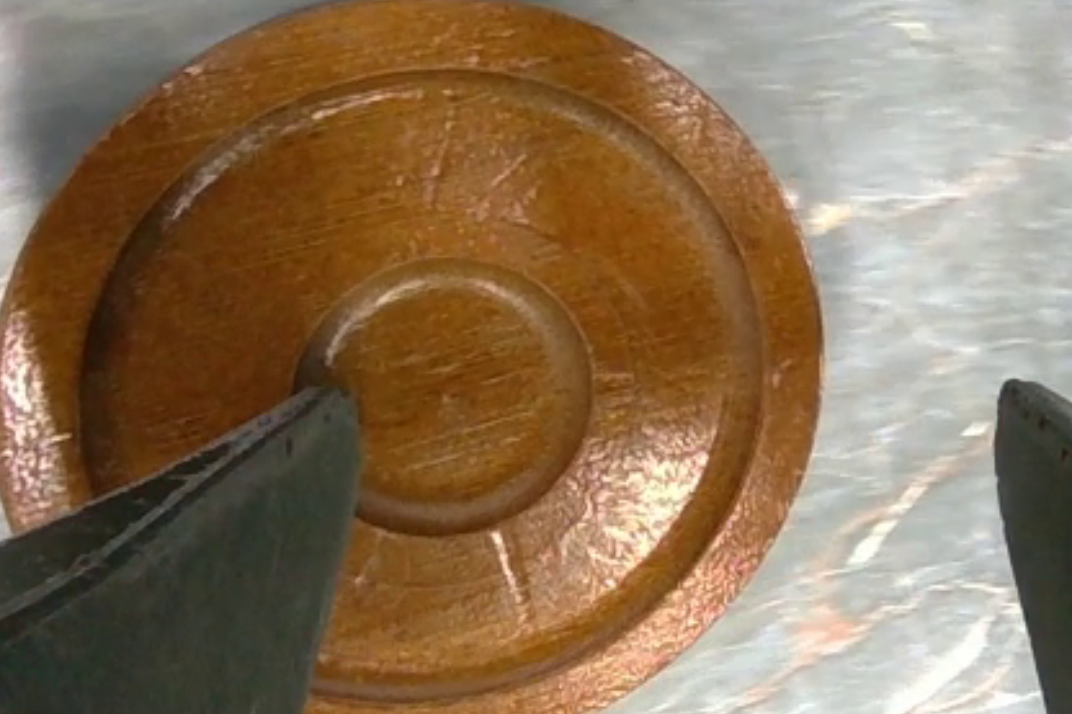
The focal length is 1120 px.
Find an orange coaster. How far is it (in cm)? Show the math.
Position in the image: (426, 207)
Edge pixels: (122, 122), (724, 599)
Size in the image = sqrt((724 - 122)**2 + (599 - 122)**2) = 768 px
Real size ~ 10.6 cm
Depth = focal length * real size / size in the image = 1120 * 10.6 / 768 = 15.5 cm
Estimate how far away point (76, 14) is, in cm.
13.3
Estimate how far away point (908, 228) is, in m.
0.177
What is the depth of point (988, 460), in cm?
19.4
